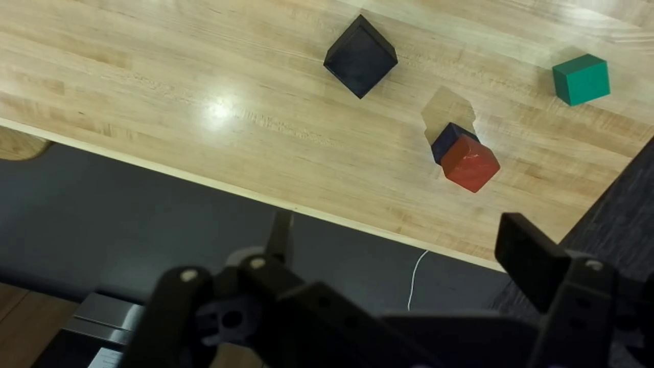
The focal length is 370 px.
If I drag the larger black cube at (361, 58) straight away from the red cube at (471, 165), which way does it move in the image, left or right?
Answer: left
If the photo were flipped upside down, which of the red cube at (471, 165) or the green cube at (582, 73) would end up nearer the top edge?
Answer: the red cube
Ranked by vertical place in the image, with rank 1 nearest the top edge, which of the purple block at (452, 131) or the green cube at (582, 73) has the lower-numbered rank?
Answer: the green cube
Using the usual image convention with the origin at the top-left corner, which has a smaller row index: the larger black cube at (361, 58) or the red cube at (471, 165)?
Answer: the larger black cube
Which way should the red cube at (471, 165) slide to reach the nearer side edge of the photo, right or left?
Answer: right
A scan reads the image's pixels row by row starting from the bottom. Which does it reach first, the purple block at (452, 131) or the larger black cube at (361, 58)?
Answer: the purple block
